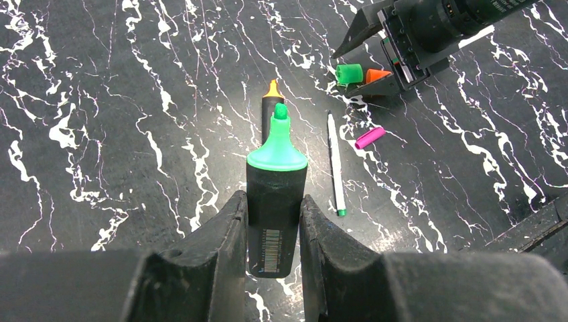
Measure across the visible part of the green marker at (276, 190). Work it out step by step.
True span ≈ 2.6 cm
Opposite edges: (246, 190), (303, 190)
Span in pixels = 303 − 246 = 57 px
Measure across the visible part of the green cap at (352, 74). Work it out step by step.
True span ≈ 3.6 cm
Opposite edges: (335, 75), (363, 74)
Span in pixels = √((363 − 335)² + (75 − 74)²) = 28 px
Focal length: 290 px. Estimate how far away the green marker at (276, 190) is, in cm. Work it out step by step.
Distance from the camera = focal length × true span ÷ span in pixels = 290 × 2.6 ÷ 57 = 13.2 cm
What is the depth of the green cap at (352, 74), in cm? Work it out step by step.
Distance from the camera = focal length × true span ÷ span in pixels = 290 × 3.6 ÷ 28 = 37.3 cm
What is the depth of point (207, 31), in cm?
39.4
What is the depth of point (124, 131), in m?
0.348
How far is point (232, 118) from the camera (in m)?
0.365
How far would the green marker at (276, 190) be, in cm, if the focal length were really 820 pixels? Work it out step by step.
Distance from the camera = focal length × true span ÷ span in pixels = 820 × 2.6 ÷ 57 = 37.4 cm
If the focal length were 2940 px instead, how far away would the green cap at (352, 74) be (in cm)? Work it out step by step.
Distance from the camera = focal length × true span ÷ span in pixels = 2940 × 3.6 ÷ 28 = 378.0 cm
